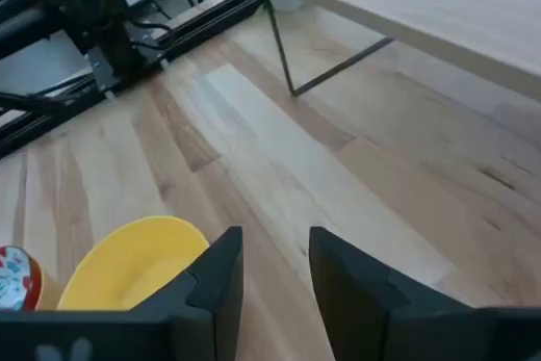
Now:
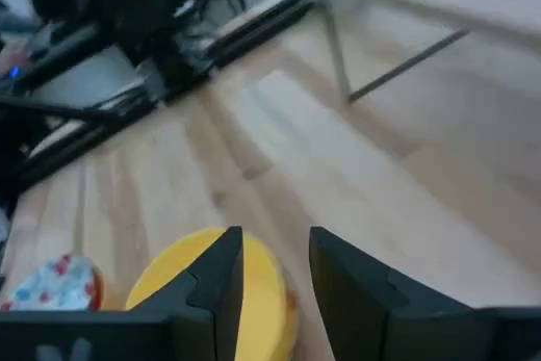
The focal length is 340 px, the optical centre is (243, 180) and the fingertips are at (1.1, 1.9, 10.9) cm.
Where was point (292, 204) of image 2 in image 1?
[236, 194]
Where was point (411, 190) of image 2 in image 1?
[344, 180]
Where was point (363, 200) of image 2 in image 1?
[302, 189]
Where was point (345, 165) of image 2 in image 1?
[287, 157]
